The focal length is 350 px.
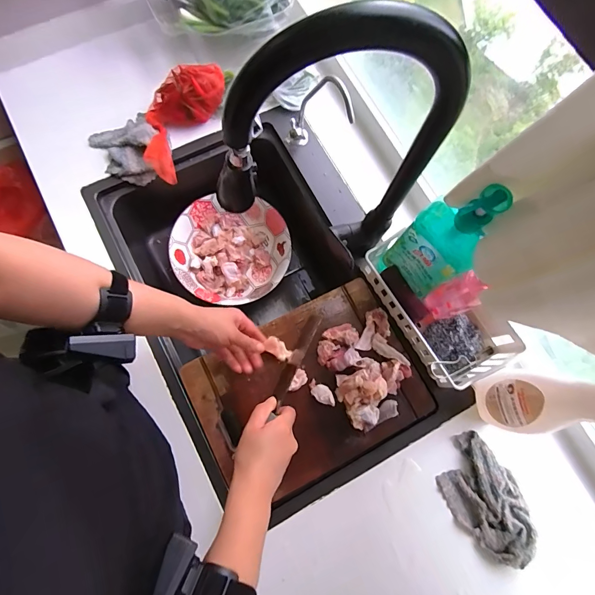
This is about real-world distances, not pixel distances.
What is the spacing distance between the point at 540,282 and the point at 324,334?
0.323m

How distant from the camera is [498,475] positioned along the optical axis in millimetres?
552

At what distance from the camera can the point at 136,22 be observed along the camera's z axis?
2.406 ft

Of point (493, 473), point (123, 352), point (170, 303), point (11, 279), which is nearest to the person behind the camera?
point (11, 279)

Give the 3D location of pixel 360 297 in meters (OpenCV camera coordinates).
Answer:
(0.114, 0.000, 0.633)

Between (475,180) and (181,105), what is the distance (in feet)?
1.750

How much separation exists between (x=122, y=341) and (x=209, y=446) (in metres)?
0.260

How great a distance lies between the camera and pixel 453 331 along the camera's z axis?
56.4 cm

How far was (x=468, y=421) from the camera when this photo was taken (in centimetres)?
59.2

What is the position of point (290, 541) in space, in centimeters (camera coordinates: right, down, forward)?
(-1.2, 38.1, 53.2)

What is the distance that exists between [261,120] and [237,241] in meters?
0.256

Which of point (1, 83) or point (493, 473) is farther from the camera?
point (1, 83)

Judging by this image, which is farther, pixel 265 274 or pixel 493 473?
pixel 265 274

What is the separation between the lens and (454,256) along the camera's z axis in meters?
0.470

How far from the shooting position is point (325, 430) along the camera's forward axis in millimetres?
571

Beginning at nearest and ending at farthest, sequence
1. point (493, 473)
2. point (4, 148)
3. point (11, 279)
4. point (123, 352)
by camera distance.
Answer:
1. point (11, 279)
2. point (123, 352)
3. point (493, 473)
4. point (4, 148)

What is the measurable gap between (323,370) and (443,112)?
1.343 ft

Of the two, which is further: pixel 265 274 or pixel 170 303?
pixel 265 274

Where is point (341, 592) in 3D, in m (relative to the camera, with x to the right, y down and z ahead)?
(0.066, 0.450, 0.520)

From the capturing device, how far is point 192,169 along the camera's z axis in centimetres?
73.0

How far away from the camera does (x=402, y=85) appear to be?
782 mm

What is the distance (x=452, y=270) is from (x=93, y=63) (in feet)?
2.688

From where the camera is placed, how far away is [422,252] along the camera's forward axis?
19.53 inches
